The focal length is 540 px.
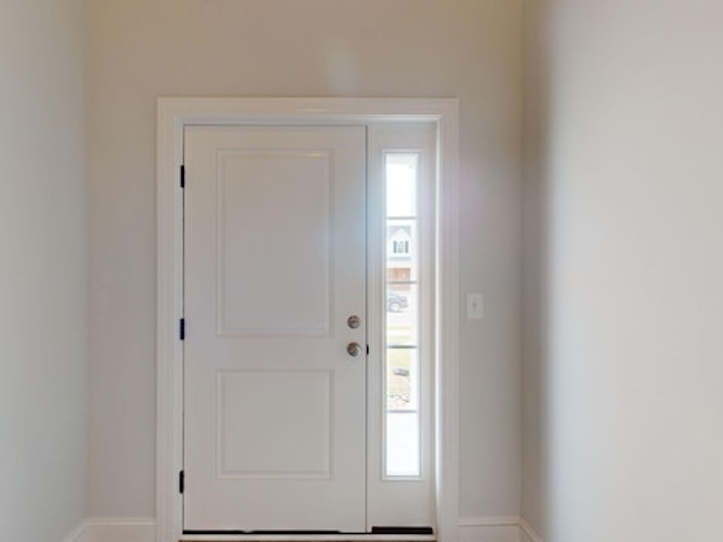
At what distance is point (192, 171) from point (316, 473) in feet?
4.95

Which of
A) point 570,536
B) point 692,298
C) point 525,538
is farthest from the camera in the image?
point 525,538

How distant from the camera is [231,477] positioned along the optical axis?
2455 mm

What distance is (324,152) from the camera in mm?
2511

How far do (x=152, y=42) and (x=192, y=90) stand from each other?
281 mm

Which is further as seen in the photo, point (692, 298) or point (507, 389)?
point (507, 389)

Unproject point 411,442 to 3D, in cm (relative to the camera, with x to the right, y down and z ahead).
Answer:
(23, 81, 257)

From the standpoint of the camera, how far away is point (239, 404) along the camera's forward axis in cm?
246

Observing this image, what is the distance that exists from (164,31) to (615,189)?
196 cm

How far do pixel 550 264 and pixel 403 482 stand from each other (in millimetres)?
1193

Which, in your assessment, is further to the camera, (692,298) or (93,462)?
(93,462)

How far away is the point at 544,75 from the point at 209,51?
4.73 ft

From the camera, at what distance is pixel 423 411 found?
256 cm

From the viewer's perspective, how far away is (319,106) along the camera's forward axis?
240cm

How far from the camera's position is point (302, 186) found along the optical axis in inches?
98.2

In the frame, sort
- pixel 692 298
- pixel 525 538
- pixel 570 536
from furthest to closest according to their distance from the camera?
pixel 525 538
pixel 570 536
pixel 692 298

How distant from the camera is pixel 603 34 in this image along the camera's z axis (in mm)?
1855

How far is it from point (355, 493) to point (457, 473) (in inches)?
18.8

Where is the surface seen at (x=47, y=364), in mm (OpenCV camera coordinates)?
(-1211, 361, 1994)

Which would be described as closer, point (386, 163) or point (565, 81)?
point (565, 81)

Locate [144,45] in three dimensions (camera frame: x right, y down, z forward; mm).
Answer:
(-971, -1008, 2358)

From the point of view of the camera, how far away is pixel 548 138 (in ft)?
7.46

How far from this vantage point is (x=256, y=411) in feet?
8.12
